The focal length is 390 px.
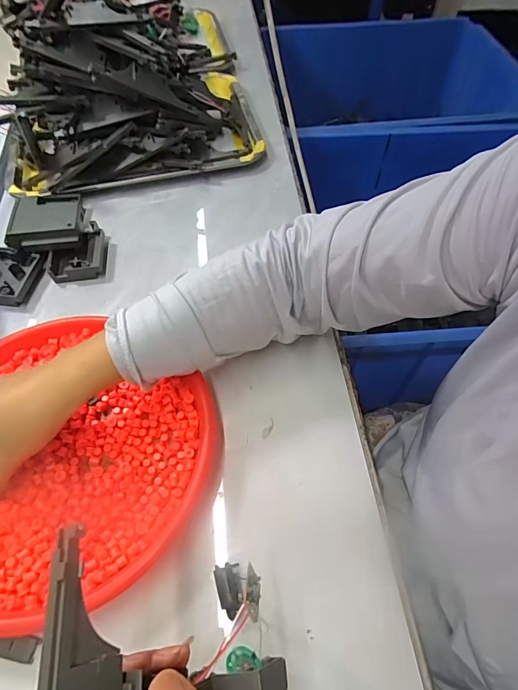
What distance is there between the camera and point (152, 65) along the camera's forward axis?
0.481 metres

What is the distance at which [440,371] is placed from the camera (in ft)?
1.718

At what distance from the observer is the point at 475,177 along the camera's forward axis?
8.44 inches

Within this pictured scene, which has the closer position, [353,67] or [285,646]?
[285,646]

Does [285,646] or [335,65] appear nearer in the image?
[285,646]

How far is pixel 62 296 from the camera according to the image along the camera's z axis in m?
0.458

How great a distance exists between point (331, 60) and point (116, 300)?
1.172m

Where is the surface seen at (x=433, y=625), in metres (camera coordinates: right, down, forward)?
(0.157, 0.253, 0.326)

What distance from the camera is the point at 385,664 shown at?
0.257m

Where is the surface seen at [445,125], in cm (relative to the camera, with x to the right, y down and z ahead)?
(37.0, -43.0, 77.1)

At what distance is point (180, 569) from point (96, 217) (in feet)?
1.427

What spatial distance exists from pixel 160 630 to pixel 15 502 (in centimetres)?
15.0

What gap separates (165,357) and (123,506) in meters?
0.123

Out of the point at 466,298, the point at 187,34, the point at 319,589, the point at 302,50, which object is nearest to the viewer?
the point at 466,298

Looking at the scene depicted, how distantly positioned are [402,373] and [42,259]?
0.476 meters

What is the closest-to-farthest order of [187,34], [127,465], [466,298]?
[466,298] < [127,465] < [187,34]

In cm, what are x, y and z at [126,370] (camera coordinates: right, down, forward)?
(-9.9, 2.0, 29.6)

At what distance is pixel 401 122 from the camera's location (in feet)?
2.549

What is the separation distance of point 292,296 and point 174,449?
0.166 metres

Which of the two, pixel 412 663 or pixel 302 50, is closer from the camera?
pixel 412 663

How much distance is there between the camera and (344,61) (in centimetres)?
122.2

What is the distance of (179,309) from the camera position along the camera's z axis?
0.304 meters

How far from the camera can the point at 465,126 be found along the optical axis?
0.775 metres
